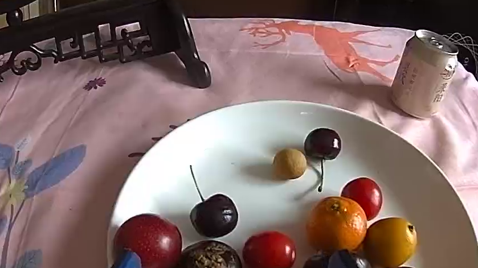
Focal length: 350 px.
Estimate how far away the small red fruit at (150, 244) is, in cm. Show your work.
Physical span ≈ 3.8 cm
Edges: (120, 226), (177, 260)
Apparent span = √((177 − 120)² + (260 − 226)²) = 66 px
Distance from the camera = focal length × physical span / apparent span = 350 × 3.8 / 66 = 20.2 cm
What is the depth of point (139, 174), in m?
0.239
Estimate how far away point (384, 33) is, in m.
0.530
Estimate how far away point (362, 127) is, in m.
0.293
